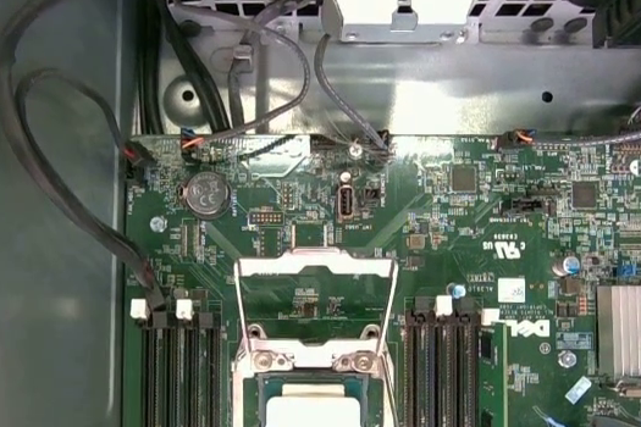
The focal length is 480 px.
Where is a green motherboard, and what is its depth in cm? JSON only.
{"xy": [506, 240], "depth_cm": 23.0}
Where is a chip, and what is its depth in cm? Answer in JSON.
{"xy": [584, 190], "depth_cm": 23.0}
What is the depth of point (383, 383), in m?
0.226
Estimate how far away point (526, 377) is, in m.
0.228
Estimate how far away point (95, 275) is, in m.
0.206
